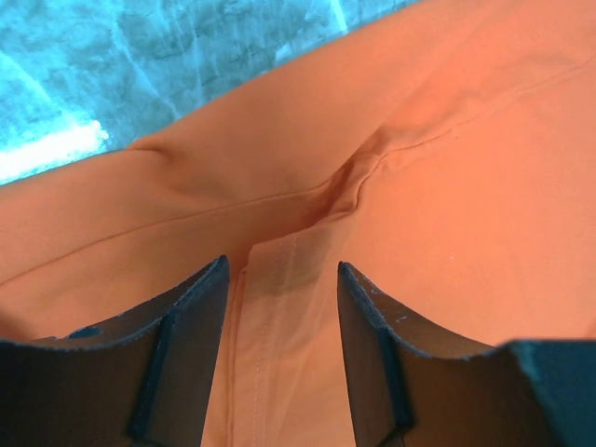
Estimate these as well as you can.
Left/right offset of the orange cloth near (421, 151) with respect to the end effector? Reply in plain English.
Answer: Best guess: 73 mm right.
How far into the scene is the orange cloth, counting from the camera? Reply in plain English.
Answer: I'd estimate 198 mm.
